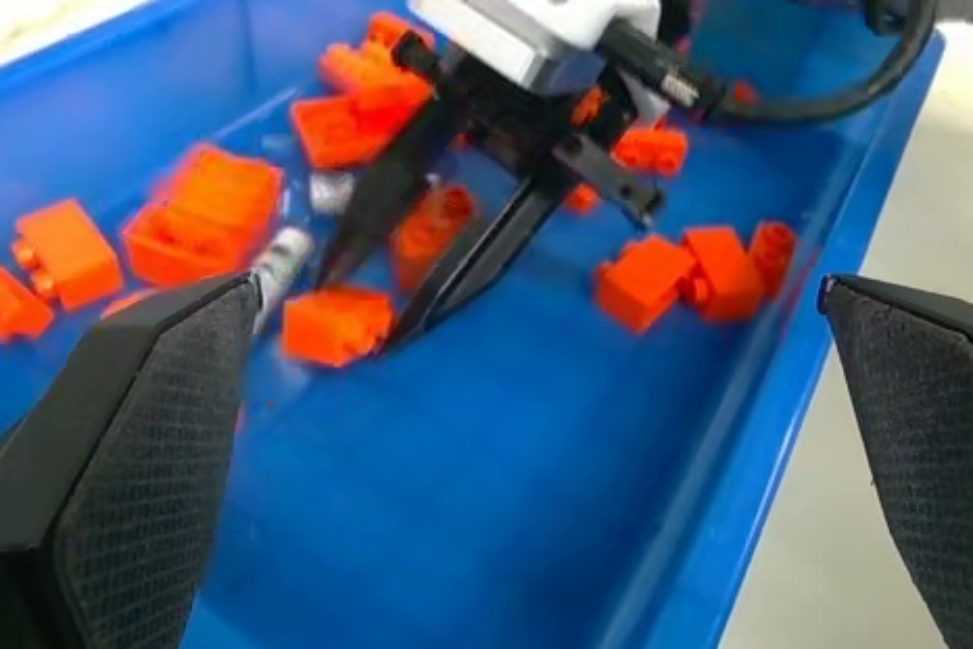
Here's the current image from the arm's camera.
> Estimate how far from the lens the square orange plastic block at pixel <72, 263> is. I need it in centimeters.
Roughly 23.9 cm.
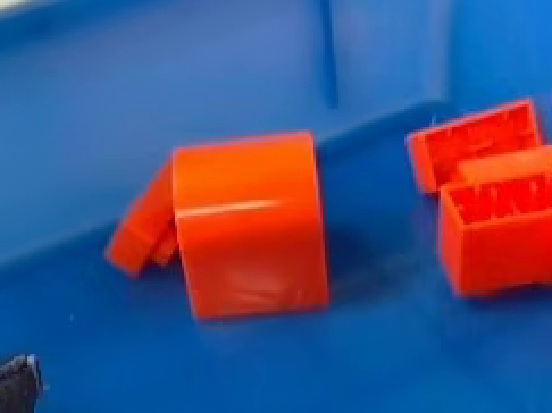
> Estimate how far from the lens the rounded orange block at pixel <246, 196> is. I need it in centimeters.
Roughly 19.7 cm.
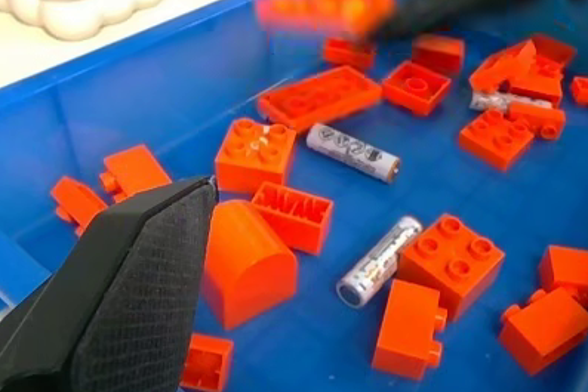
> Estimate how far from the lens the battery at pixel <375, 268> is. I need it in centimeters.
Roughly 22.7 cm.
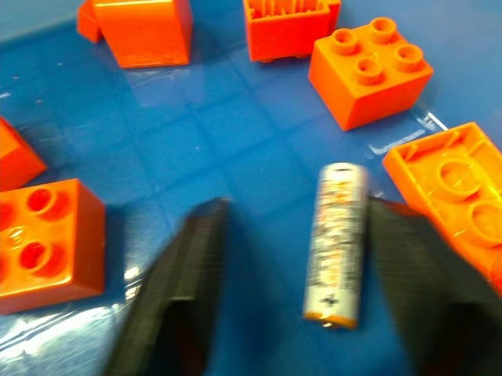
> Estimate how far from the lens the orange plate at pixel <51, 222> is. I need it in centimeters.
Roughly 8.8 cm.
